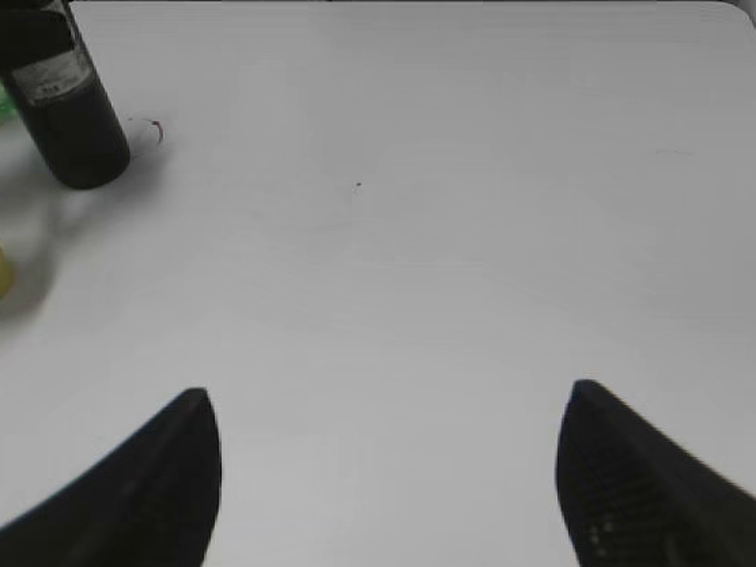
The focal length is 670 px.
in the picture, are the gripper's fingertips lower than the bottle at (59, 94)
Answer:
Yes.
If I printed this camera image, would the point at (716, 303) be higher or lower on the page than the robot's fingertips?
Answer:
The point at (716, 303) is higher in the camera image.
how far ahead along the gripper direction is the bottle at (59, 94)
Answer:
359mm along the approach axis.
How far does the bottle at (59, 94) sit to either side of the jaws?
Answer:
209mm left, more or less.
